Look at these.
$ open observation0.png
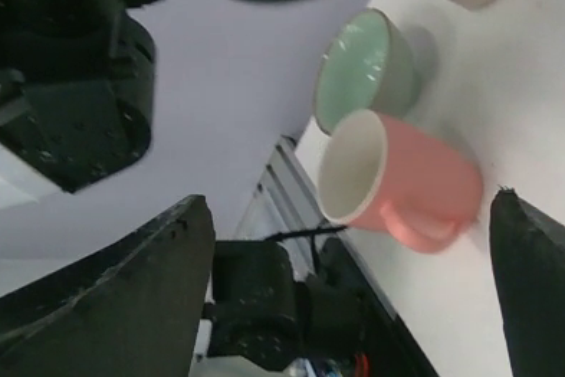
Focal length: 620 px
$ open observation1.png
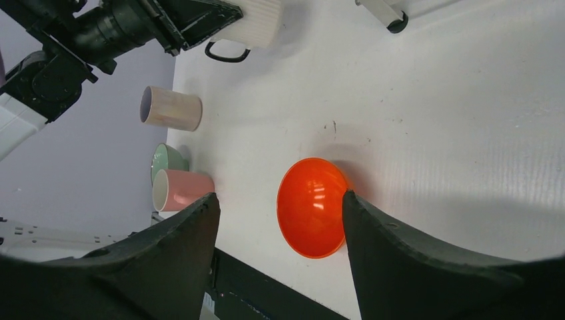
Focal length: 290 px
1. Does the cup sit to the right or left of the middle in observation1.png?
left
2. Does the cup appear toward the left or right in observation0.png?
right
